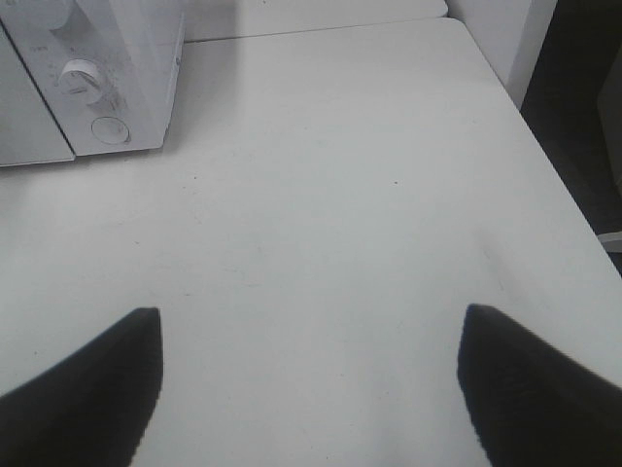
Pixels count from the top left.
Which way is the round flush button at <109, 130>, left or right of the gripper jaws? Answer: left
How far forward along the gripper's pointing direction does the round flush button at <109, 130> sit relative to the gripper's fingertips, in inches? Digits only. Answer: 15.6
